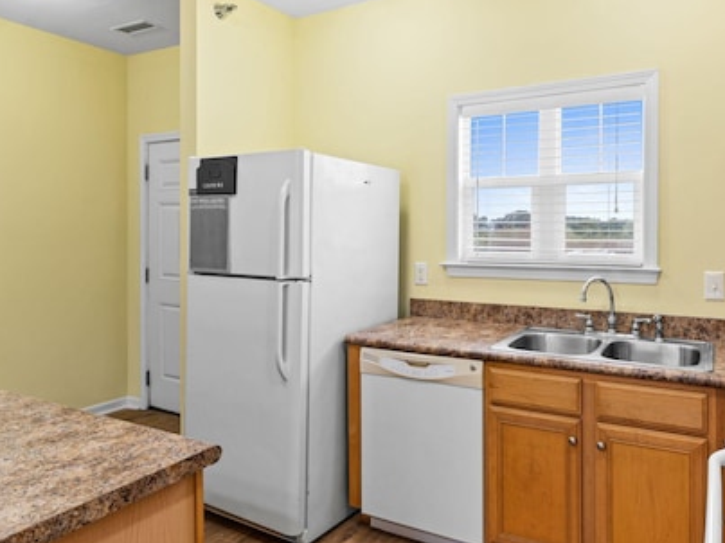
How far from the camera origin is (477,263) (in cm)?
290

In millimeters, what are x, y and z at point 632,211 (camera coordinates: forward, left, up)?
(2507, -1242, 277)

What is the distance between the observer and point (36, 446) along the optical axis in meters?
1.16

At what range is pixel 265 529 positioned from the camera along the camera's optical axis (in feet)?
8.75

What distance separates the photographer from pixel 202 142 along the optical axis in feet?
9.74

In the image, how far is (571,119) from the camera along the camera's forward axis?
2639mm

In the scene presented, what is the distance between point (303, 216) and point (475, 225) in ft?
3.20

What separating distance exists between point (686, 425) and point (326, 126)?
2467 millimetres

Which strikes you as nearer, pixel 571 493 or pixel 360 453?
pixel 571 493

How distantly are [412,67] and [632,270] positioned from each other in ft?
5.17

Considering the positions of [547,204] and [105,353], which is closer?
[547,204]

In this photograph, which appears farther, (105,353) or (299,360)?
(105,353)

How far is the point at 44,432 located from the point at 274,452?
1.48m

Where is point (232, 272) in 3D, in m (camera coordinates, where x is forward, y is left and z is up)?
(2.69, 0.58, 0.00)

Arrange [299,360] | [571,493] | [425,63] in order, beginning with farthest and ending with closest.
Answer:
1. [425,63]
2. [299,360]
3. [571,493]

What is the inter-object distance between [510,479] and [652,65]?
1870mm

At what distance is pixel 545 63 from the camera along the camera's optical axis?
8.72 feet

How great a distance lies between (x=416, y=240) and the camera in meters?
3.13

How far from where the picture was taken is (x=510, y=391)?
2.21 metres

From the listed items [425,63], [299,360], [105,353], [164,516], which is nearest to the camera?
[164,516]

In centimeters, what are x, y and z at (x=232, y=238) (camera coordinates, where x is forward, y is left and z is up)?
(268, 58, 16)

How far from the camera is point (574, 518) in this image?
2.10 m

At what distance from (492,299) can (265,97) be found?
1.74 meters
